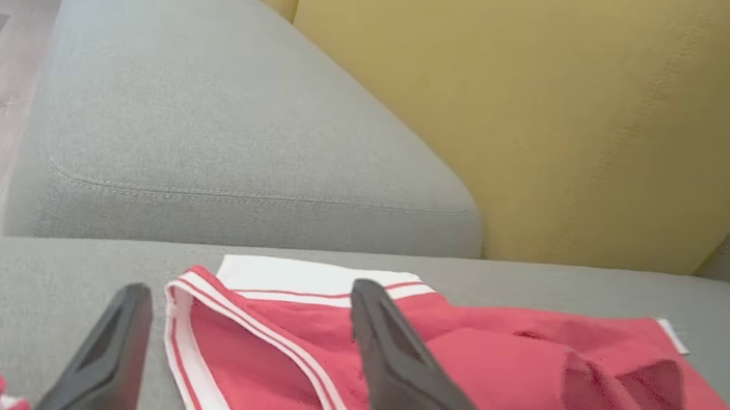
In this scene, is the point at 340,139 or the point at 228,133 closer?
the point at 228,133

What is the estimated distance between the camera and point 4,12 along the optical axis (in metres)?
1.813

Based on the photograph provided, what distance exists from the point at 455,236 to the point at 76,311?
1.628 feet

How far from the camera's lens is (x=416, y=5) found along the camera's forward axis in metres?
0.968

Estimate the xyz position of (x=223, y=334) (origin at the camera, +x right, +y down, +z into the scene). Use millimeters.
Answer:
(-73, 68, 254)

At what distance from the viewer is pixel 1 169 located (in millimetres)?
945

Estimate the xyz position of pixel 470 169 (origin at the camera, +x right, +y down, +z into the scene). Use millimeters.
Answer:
(146, -48, 787)

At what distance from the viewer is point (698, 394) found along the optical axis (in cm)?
33.9

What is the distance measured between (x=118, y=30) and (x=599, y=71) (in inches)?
26.66

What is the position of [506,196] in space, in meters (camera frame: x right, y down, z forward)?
(0.180, -0.009, 0.729)

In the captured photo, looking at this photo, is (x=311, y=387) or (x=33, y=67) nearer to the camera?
(x=311, y=387)

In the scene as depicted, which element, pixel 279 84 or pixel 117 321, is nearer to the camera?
pixel 117 321

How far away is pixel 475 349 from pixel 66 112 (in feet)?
1.646

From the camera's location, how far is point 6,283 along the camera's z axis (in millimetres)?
253

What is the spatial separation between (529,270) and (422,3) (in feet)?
2.004

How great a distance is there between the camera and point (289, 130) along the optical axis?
0.622m

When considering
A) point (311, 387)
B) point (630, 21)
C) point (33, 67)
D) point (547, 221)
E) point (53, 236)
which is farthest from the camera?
point (33, 67)

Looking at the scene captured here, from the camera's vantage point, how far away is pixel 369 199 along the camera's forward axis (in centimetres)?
59.4

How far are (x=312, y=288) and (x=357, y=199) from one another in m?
0.259

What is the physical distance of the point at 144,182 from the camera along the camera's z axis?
1.529ft

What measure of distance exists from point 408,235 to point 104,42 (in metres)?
0.536

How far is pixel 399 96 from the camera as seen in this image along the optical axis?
96.8 cm

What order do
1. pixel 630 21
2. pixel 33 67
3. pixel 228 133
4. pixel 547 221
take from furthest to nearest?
1. pixel 33 67
2. pixel 547 221
3. pixel 630 21
4. pixel 228 133
